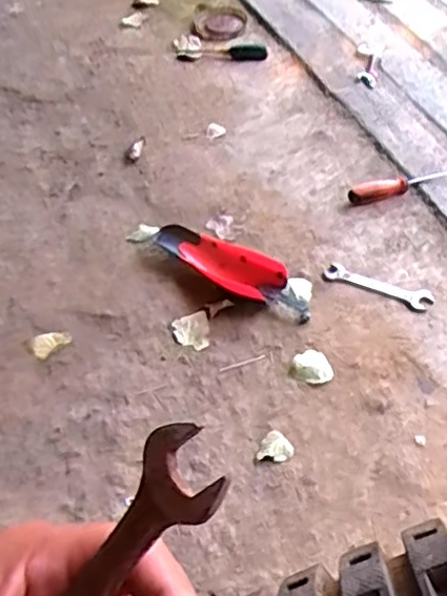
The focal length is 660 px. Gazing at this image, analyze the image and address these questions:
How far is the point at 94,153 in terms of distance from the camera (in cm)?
132.6

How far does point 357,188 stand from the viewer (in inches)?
46.35

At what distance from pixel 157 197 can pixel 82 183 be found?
0.159 m

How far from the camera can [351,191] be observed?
1176 millimetres

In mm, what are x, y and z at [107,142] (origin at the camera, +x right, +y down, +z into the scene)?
(-228, -307, 1352)

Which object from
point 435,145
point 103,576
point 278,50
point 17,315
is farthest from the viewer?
point 278,50

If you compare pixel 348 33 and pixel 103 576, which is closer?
pixel 103 576

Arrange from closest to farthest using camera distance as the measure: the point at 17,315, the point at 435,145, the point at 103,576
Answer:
the point at 103,576 → the point at 17,315 → the point at 435,145

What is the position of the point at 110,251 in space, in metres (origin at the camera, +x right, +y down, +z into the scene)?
(-0.192, -0.078, 1.155)

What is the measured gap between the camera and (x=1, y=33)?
1.646 metres

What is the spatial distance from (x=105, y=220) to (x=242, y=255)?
0.287 m

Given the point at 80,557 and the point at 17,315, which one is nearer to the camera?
the point at 80,557

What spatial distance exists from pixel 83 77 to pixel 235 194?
1.740ft

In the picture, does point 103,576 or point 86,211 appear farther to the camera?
point 86,211

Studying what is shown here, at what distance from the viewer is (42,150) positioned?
136.2cm

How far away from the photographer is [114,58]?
153.5 cm

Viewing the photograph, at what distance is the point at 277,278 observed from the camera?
3.461ft

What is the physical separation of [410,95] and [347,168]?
0.238 m

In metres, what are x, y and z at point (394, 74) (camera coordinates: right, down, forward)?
(0.351, -0.456, 1.365)

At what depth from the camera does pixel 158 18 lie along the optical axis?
5.399 ft

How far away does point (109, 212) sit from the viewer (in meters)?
1.234

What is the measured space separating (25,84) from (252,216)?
0.679 m

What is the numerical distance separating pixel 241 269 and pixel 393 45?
0.706m
